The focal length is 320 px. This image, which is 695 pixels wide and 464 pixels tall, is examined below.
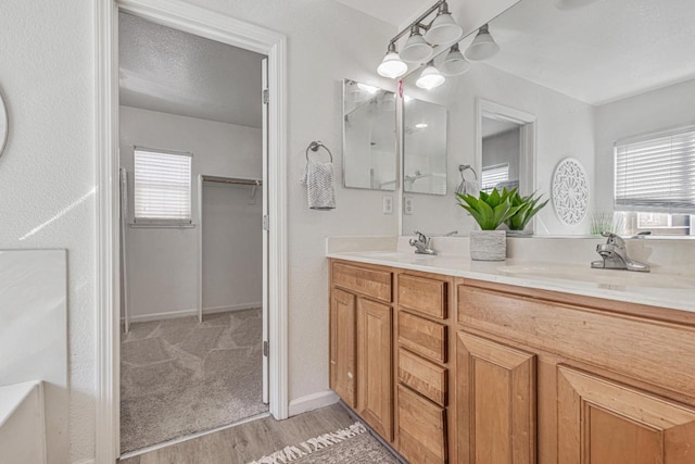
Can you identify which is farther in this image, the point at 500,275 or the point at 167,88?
the point at 167,88

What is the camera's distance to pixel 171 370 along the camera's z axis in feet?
7.66

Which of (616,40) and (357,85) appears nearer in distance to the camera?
(616,40)

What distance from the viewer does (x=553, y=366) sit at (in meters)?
0.81

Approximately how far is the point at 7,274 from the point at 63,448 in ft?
2.45

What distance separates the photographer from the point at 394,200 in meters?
2.18

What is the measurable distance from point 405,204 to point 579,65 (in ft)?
3.76

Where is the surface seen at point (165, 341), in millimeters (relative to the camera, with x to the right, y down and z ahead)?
(-1692, 1020, 2938)

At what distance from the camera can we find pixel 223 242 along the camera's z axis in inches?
163

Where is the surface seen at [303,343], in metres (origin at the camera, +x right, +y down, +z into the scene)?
(-0.26, 0.65, 1.84)

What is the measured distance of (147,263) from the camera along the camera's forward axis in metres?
3.62

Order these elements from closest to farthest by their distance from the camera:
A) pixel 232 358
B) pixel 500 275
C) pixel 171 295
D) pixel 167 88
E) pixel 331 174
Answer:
pixel 500 275
pixel 331 174
pixel 232 358
pixel 167 88
pixel 171 295

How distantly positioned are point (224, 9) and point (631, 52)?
179 centimetres

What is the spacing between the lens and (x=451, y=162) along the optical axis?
6.14ft

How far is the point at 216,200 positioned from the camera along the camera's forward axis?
13.4 feet

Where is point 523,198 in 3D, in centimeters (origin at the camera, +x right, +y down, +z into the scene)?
(82, -16, 147)

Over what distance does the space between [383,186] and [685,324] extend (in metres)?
1.64

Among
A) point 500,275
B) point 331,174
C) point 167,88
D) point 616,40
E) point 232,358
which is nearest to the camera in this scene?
point 500,275

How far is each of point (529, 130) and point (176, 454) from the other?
222 centimetres

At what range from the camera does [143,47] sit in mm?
2410

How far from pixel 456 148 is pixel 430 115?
33 cm

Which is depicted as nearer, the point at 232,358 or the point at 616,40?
the point at 616,40

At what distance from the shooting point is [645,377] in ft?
2.14
